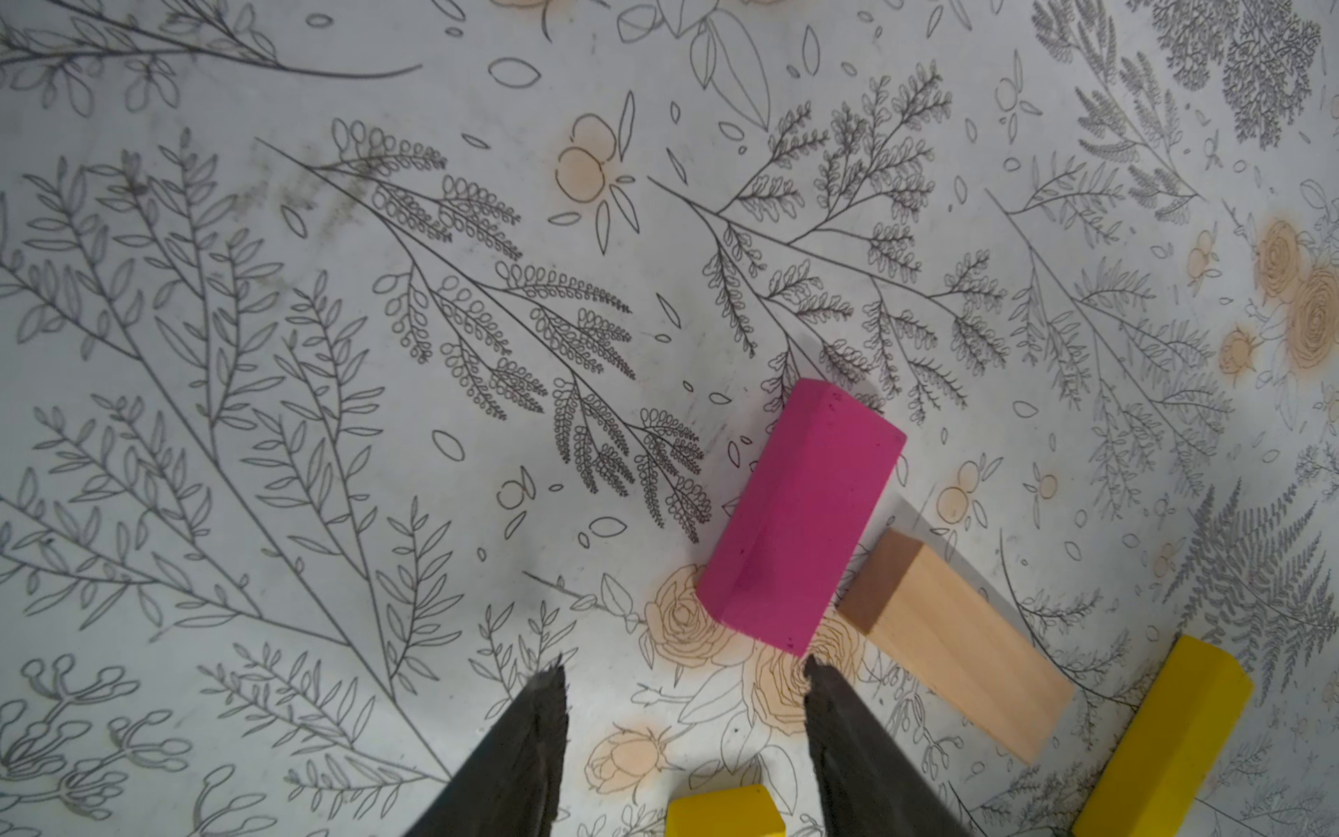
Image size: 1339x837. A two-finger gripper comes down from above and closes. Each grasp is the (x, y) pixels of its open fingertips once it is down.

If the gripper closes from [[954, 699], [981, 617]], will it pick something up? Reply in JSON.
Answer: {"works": false, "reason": "too_narrow"}

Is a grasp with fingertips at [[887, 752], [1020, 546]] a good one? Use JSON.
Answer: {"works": true}

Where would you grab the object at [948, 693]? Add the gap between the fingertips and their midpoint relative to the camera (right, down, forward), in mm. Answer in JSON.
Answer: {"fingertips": [[907, 717], [996, 573]], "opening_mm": 52, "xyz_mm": [90, 68, 151]}

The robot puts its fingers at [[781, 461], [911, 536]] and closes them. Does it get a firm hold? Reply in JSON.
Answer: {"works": false, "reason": "finger_hits_object"}

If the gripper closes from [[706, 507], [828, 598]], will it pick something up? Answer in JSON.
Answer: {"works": true}

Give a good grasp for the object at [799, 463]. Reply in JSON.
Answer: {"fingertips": [[716, 469], [860, 548]]}

